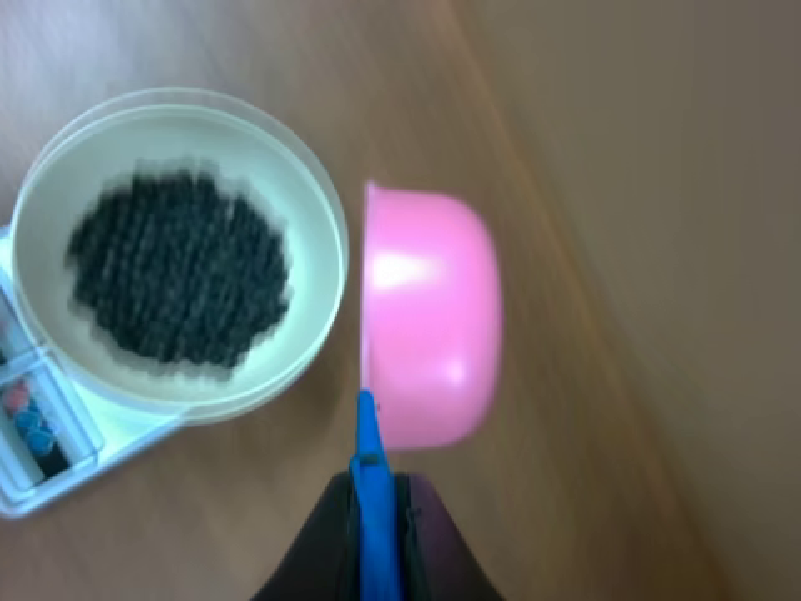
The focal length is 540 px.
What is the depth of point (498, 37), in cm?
46.8
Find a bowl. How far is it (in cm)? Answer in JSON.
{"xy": [171, 127], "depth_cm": 30.1}
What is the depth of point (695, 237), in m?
0.40
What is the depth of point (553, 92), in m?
0.45
